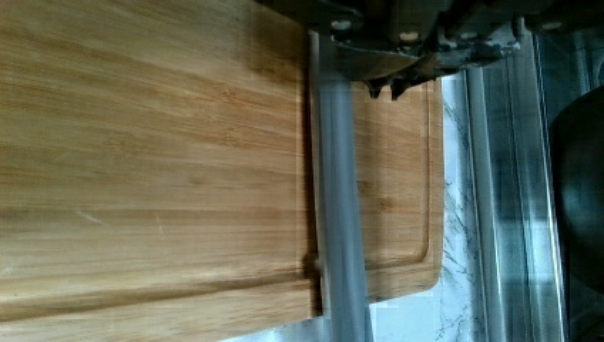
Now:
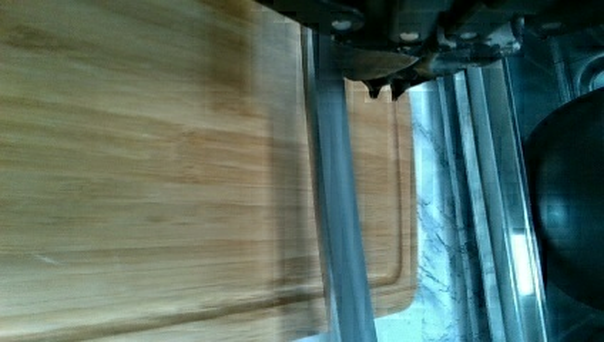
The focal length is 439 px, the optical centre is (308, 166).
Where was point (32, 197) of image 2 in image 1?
[73, 149]
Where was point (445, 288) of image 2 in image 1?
[462, 270]
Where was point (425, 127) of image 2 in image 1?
[450, 106]
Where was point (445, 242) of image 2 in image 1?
[463, 224]
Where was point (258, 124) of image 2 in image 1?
[296, 90]
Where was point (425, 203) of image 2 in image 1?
[447, 183]
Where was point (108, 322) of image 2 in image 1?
[150, 287]
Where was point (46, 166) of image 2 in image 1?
[88, 117]
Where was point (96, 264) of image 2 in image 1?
[138, 225]
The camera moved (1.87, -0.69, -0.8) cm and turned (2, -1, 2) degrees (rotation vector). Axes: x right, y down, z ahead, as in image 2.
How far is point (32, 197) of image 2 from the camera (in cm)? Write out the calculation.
Match in image 1: (73, 149)
Lens distortion: small
Without the rotation = (73, 149) rotated by (-2, 1, -2) degrees = (83, 172)
Parallax in x = 83 - 32 = 51 px
Pixels from centre = 83 - 308 = -225 px
Depth = (focal length * move right - pixels from centre * move ahead) / parallax = (439 * 1.87 - (-225) * (-0.8)) / 51 = (820.93 - 180) / 51 = 640.93 / 51 = 12.6 cm
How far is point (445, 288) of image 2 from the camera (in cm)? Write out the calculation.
Match in image 1: (462, 270)
Lens distortion: small
Without the rotation = (462, 270) rotated by (-2, 1, -2) degrees = (476, 281)
Parallax in x = 476 - 445 = 31 px
Pixels from centre = 476 - 308 = 168 px
Depth = (focal length * move right - pixels from centre * move ahead) / parallax = (439 * 1.87 - 168 * (-0.8)) / 31 = (820.93 - (-134.4)) / 31 = 955.33 / 31 = 30.8 cm
